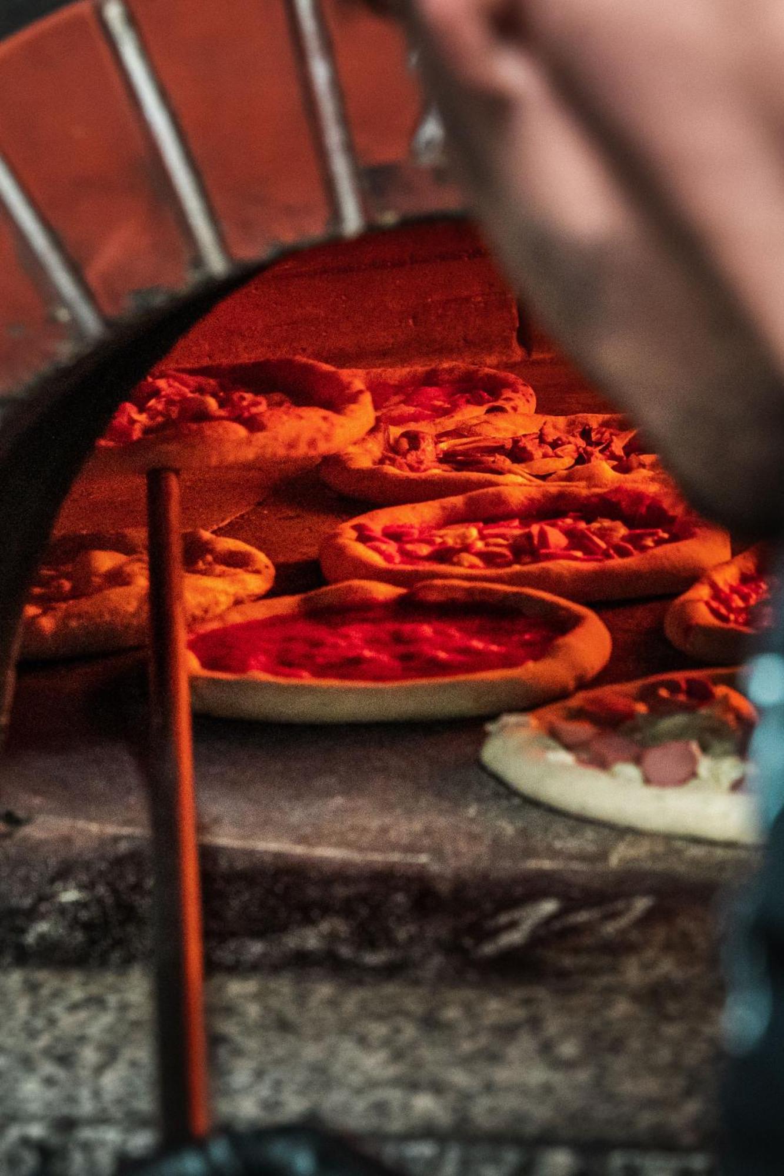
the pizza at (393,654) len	0.3 meters
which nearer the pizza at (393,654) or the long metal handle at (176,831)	The long metal handle
